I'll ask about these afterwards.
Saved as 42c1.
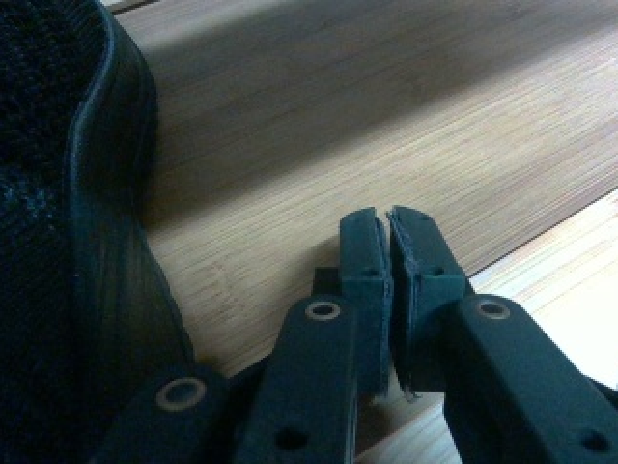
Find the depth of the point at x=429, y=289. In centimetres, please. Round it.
The camera is 7 centimeters from the point at x=429, y=289.

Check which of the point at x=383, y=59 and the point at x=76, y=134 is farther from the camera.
The point at x=383, y=59 is further.

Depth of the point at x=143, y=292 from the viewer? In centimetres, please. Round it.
It's about 9 centimeters away.

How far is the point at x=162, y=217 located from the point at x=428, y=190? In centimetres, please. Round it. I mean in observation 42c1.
Somewhere around 8 centimeters.

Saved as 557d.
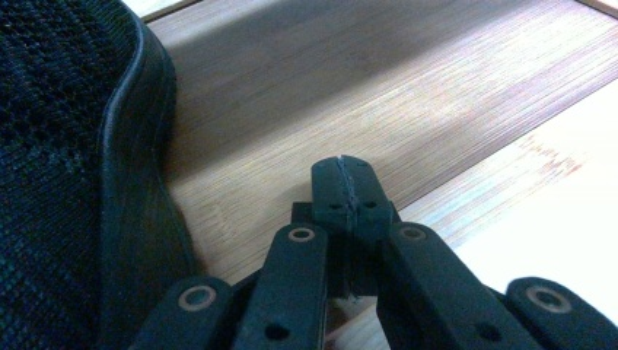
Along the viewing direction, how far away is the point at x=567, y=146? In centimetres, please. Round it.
It's 11 centimeters away.

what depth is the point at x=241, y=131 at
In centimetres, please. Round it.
It's about 14 centimeters away.

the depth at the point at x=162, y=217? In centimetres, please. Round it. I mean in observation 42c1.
The depth is 13 centimeters.

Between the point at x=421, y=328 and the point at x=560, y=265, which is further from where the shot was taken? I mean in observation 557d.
The point at x=560, y=265 is deeper.

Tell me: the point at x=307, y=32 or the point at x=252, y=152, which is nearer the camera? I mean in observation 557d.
Going with the point at x=252, y=152.

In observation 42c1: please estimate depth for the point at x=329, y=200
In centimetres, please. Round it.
The camera is 13 centimeters from the point at x=329, y=200.

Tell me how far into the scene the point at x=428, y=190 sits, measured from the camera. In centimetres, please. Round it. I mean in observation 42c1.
Maybe 13 centimeters.

